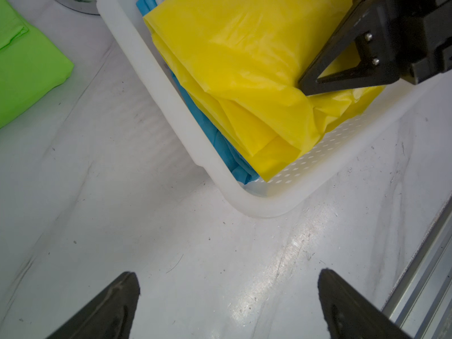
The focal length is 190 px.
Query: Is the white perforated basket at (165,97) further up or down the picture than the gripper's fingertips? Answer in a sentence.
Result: In the picture, the white perforated basket at (165,97) appears further up.
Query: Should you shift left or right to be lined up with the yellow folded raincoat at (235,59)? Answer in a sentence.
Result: To center on the yellow folded raincoat at (235,59), the arm must translate right.
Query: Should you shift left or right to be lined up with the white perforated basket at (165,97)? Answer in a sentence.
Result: To center on the white perforated basket at (165,97), the arm must translate left.
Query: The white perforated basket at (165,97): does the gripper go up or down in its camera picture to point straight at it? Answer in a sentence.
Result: From the wrist cam's viewpoint, getting the tool on the white perforated basket at (165,97) means going up.
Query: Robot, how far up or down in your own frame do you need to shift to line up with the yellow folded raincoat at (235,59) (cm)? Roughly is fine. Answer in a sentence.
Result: In tool coordinates, the vertical delta from the gripper's pointing axis to the yellow folded raincoat at (235,59) is 9 cm up.
